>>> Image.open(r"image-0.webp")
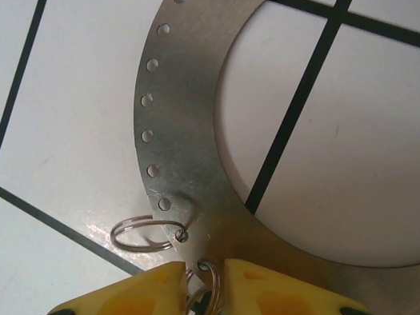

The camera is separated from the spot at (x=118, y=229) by 11.0 cm.
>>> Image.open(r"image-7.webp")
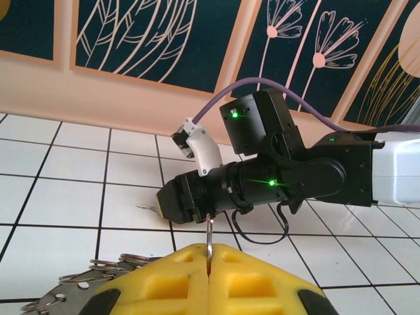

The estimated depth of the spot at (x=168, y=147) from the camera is 62.2 cm.
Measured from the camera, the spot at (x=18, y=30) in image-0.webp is 11.8 cm away.
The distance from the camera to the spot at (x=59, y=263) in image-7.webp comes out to 31.6 cm.
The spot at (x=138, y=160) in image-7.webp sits 54.0 cm from the camera.
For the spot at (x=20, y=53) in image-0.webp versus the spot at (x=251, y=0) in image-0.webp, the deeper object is the spot at (x=20, y=53) in image-0.webp.
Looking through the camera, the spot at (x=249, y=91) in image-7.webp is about 69.1 cm away.
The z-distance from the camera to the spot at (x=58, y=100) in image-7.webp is 60.0 cm.
